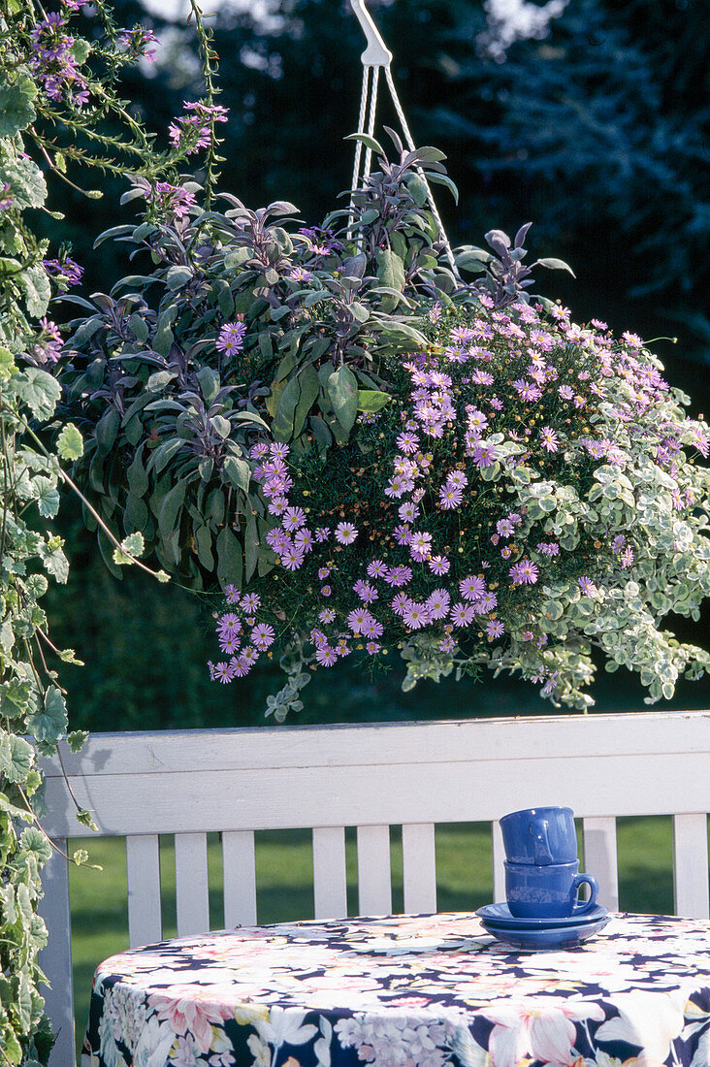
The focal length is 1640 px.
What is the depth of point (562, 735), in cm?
225.3
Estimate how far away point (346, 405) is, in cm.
204.7
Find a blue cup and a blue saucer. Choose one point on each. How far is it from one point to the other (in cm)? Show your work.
Blue cup: at (548, 889), depth ≈ 183.4 cm
Blue saucer: at (516, 923), depth ≈ 182.4 cm
Offset across the image ≈ 5.0 cm
Depth offset = 183.4 − 182.4 = 1.0 cm
Total distance = √(offset across the image² + depth offset²) = √(5.0² + 1.0²) = 5.1 cm
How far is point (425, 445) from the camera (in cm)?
206.9
